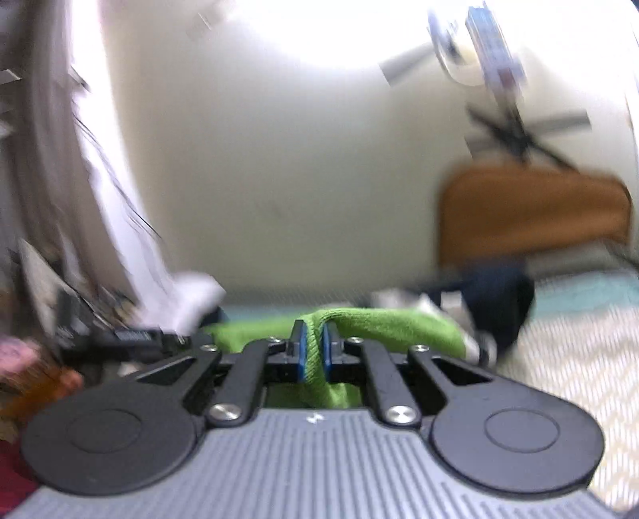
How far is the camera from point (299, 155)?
0.60m

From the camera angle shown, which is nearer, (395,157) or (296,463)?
(296,463)

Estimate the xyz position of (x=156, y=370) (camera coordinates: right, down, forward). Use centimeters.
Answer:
(-5.2, 2.9, 7.7)

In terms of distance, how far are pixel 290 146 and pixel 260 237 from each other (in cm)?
24.9

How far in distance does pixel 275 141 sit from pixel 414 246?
373 millimetres

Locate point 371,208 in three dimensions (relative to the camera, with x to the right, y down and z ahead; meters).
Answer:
(0.088, -0.138, 0.603)

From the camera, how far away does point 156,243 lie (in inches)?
34.70

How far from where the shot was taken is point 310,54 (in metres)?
0.46

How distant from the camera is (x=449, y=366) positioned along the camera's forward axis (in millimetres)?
86

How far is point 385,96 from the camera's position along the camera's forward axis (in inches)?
18.75

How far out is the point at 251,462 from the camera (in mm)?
46

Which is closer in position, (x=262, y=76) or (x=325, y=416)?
(x=325, y=416)

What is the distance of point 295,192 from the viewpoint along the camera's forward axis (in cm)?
64.9

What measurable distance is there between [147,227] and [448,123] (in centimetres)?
90.8

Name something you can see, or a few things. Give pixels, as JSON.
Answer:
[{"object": "green garment", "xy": [383, 323]}]

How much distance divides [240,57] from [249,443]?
2.318 feet

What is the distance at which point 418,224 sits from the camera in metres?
0.57

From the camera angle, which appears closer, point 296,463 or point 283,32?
point 296,463
